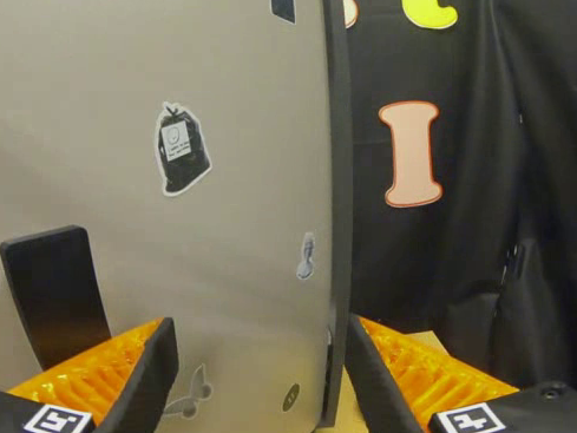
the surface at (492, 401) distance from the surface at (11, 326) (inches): 7
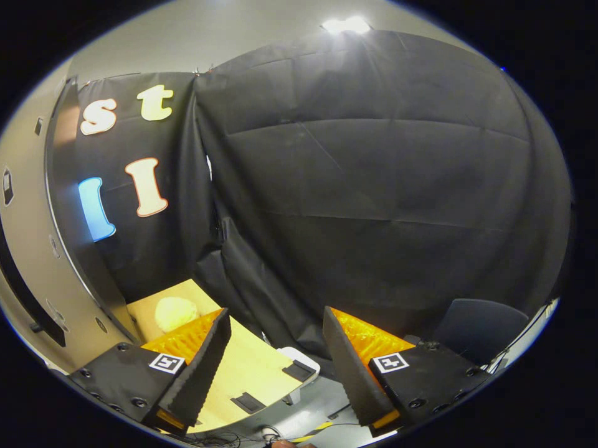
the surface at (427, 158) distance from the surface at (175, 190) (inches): 41
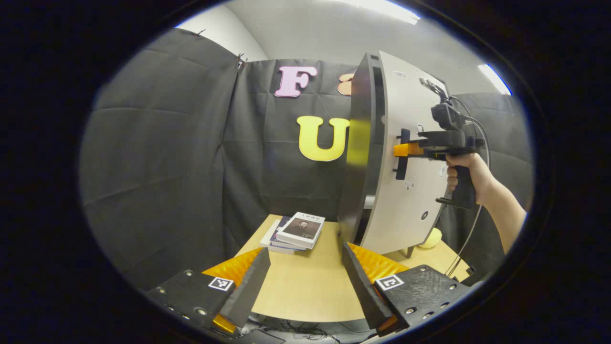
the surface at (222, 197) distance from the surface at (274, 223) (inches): 18
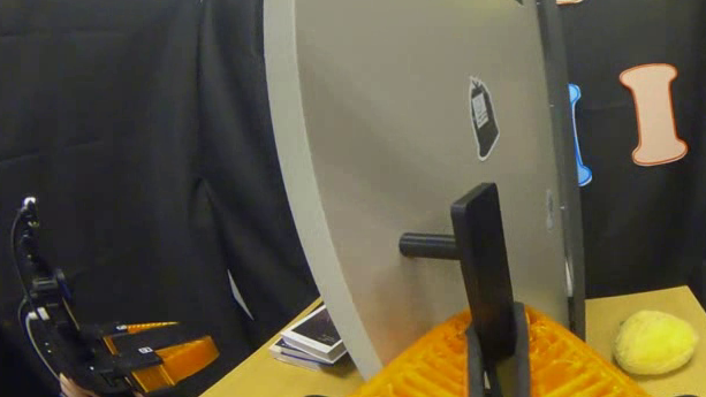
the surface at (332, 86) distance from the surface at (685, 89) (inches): 39
